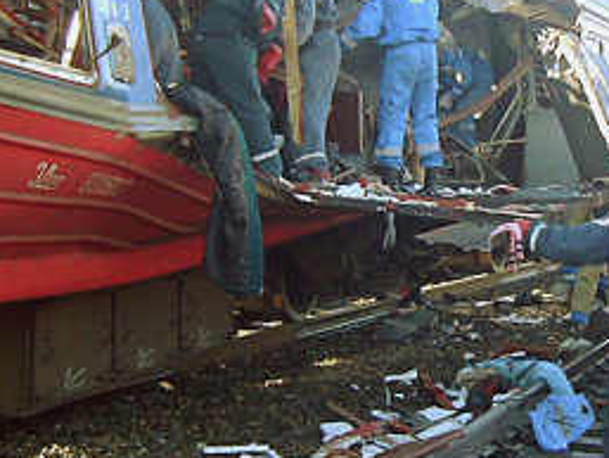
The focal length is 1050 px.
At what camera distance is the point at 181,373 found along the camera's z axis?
690 centimetres

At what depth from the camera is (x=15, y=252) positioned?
4527 mm

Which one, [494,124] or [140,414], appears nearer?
[140,414]

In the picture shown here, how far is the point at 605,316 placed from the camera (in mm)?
8521

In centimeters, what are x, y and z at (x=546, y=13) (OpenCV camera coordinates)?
(203, -181, 858)

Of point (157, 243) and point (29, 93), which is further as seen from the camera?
point (157, 243)

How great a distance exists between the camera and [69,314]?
5158 millimetres

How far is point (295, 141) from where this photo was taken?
6547 millimetres

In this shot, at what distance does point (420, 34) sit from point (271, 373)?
8.44 ft

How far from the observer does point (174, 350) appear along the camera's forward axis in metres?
6.07

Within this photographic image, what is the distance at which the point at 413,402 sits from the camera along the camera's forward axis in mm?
6139

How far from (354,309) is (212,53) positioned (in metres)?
3.69

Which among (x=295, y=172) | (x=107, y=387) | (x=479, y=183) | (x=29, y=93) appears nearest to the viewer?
(x=29, y=93)

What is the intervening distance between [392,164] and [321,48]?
1.05 meters

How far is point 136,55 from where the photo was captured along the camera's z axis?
16.1ft

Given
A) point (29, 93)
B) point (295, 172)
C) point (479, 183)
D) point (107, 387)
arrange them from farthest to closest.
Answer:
point (479, 183)
point (295, 172)
point (107, 387)
point (29, 93)

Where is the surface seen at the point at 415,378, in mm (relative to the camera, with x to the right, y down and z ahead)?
(713, 949, 6706)

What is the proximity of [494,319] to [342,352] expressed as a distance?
222 centimetres

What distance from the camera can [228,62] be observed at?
5.88m

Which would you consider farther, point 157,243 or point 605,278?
point 605,278

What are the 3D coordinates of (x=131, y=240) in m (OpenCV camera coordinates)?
(-0.84, 0.05, 5.30)

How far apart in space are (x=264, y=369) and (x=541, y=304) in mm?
4308

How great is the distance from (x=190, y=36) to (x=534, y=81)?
4.51 meters
